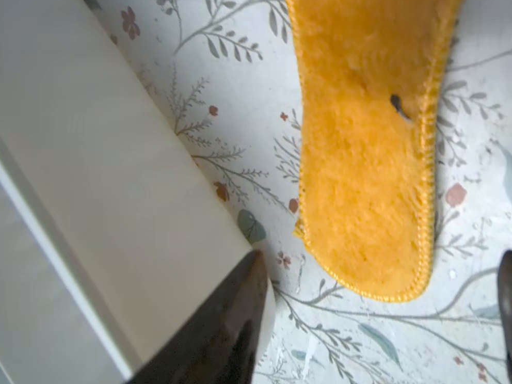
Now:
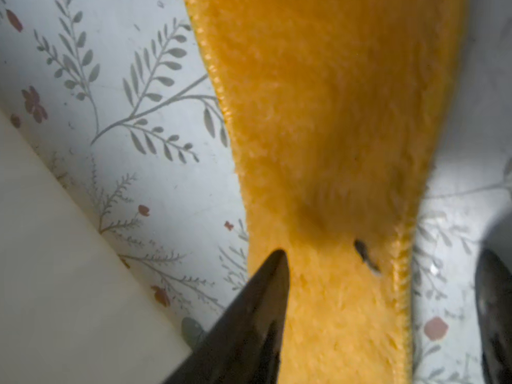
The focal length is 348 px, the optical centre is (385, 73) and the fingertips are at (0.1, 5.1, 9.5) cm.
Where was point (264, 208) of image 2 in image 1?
[318, 75]
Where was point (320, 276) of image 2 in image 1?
[361, 137]
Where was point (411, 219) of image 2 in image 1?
[438, 76]
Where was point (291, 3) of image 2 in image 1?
out of view
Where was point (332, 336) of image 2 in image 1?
[368, 196]
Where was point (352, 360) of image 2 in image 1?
[383, 220]
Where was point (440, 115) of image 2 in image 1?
out of view
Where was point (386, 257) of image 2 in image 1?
[416, 109]
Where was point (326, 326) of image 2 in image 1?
[364, 186]
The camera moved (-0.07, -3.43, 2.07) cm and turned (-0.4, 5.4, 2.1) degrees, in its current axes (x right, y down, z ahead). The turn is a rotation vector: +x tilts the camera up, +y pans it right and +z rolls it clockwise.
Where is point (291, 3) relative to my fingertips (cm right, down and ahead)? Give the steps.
Match in image 1: out of view, so can't triangulate
Depth ≈ 8.9 cm
Right of the camera = (x - centre x) * depth / focal length = (291 - 385) * 8.9 / 348 = -2.4 cm
Down from the camera = (y - centre y) * depth / focal length = (3 - 73) * 8.9 / 348 = -1.8 cm
Offset = (right, down, depth) - fingertips = (-2.4, -1.8, 8.9) - (0.1, 5.1, 9.5) = (-2.5, -6.9, -0.6) cm
Is that point where the fingertips would close? no
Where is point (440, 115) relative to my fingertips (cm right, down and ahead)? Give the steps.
Match in image 1: out of view, so can't triangulate
Depth ≈ 8.6 cm
Right of the camera = (x - centre x) * depth / focal length = (440 - 385) * 8.6 / 348 = 1.4 cm
Down from the camera = (y - centre y) * depth / focal length = (115 - 73) * 8.6 / 348 = 1.0 cm
Offset = (right, down, depth) - fingertips = (1.4, 1.0, 8.6) - (0.1, 5.1, 9.5) = (1.3, -4.1, -0.9) cm
Is that point where the fingertips would close? no
